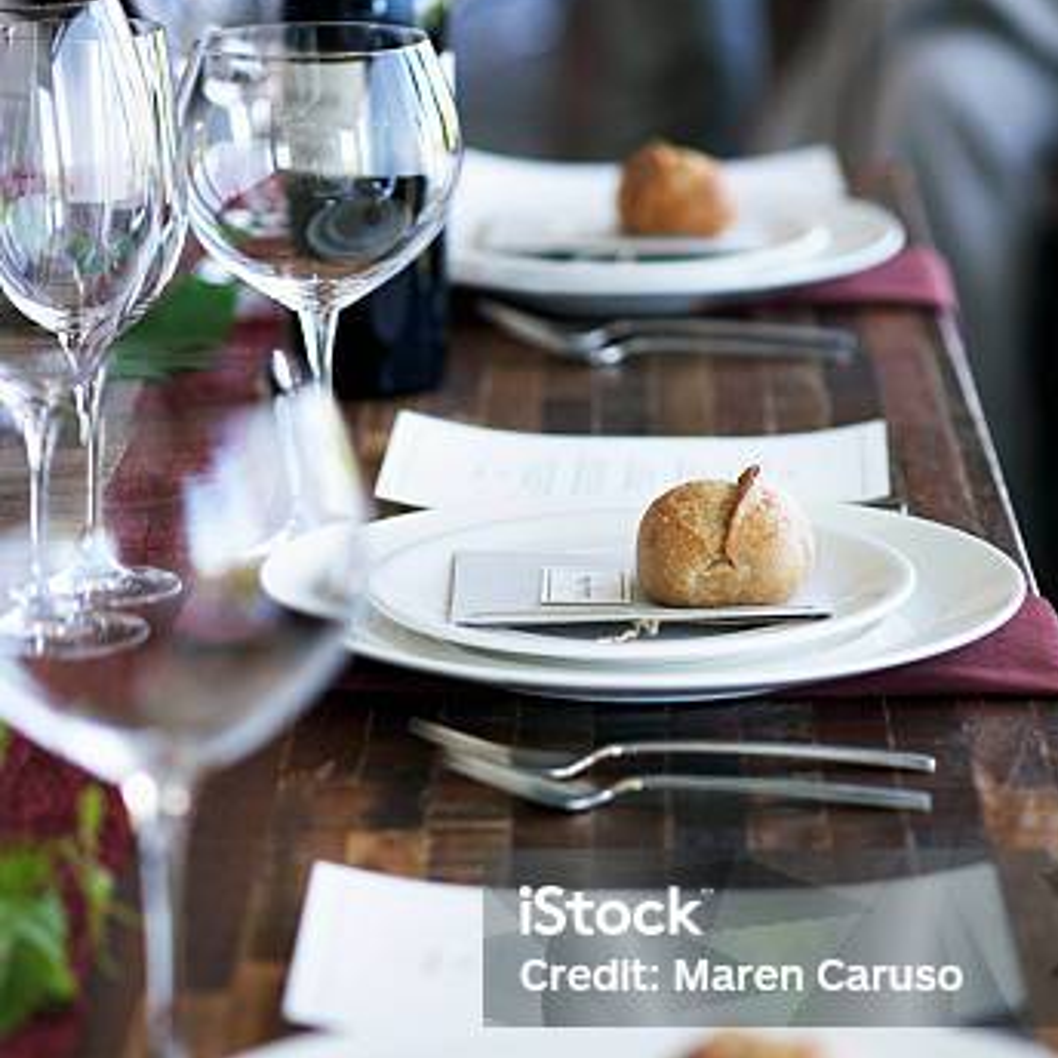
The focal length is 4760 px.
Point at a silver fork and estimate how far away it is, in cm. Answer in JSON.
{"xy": [668, 748], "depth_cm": 158.7}
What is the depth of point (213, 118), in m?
1.789
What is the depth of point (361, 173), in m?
1.813
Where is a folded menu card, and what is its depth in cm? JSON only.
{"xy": [444, 948], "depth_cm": 146.2}
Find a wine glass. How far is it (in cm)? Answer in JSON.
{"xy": [90, 398], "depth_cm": 183.7}
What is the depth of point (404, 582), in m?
1.722
